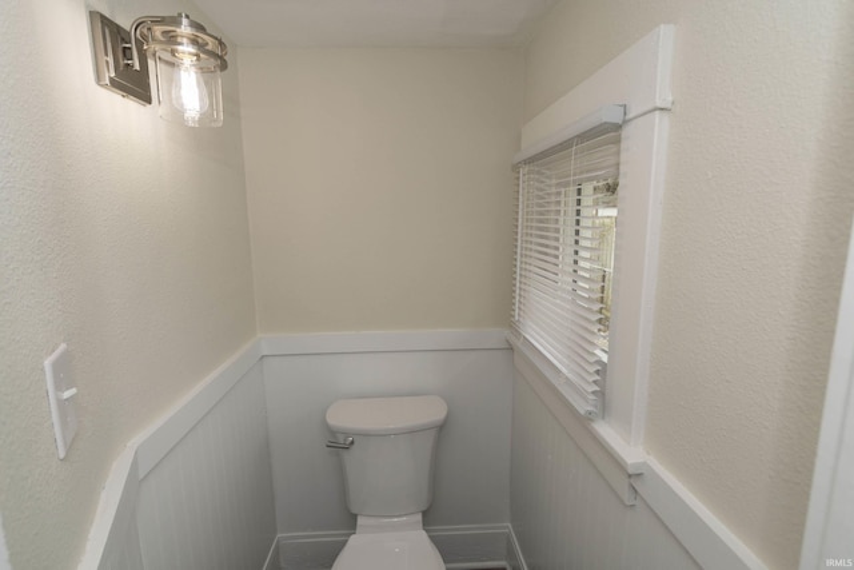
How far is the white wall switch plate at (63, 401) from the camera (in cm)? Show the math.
Endpoints: (54, 350), (68, 450)
Actual size ≈ 15.0 cm
Apparent size = √((68 - 54)² + (450 - 350)²) = 101 px
Focal length ≈ 400 px
Distance from the camera = focal length × actual size / apparent size = 400 × 15.0 / 101 = 59.4 cm
